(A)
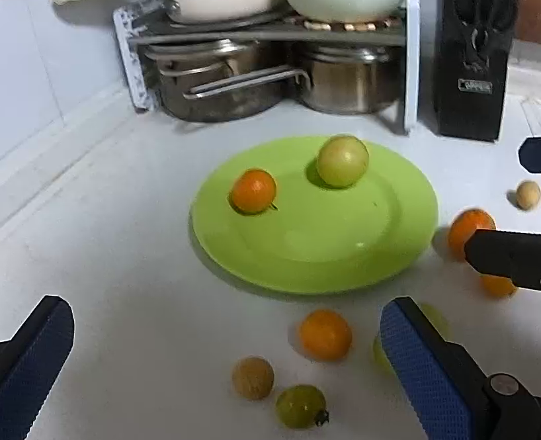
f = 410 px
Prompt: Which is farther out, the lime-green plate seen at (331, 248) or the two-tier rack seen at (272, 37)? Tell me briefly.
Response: That's the two-tier rack.

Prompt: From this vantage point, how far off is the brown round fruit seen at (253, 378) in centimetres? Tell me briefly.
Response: It's 23.1 cm away.

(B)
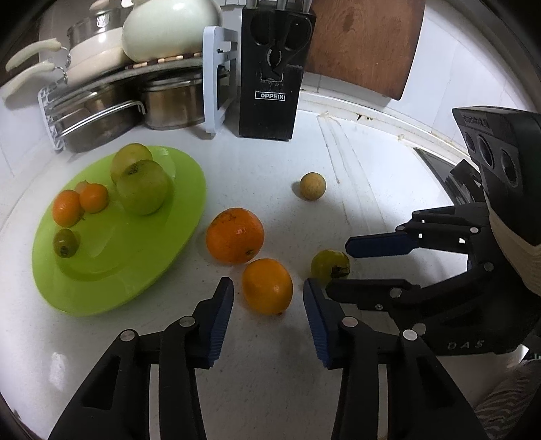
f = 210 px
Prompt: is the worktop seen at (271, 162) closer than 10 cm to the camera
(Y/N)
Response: N

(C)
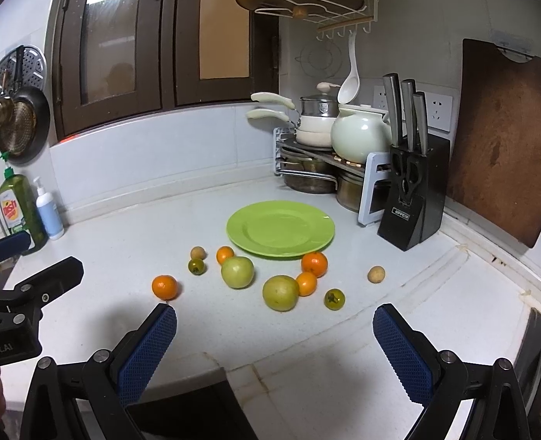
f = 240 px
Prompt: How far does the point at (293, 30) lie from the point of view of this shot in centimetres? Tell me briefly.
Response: Maybe 59.9 cm.

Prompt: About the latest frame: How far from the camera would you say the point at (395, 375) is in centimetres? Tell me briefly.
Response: 21.0 cm, roughly.

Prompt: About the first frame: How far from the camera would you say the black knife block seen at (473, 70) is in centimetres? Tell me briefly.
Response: The black knife block seen at (473, 70) sits about 40.5 cm away.

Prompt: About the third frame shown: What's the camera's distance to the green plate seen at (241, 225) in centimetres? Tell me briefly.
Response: About 49.7 cm from the camera.

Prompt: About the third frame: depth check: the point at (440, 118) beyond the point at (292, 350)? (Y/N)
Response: Y

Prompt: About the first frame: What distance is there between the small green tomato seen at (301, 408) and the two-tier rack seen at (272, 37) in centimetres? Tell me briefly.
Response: Around 38.8 cm.

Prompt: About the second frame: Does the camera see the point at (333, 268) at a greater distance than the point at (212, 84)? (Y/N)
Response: N

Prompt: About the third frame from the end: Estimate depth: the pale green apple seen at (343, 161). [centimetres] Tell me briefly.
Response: The camera is 36.9 cm from the pale green apple seen at (343, 161).

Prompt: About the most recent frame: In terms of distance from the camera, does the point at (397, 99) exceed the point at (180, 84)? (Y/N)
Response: N

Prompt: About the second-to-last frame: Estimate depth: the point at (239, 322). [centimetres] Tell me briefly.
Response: Roughly 13.1 cm from the viewpoint.

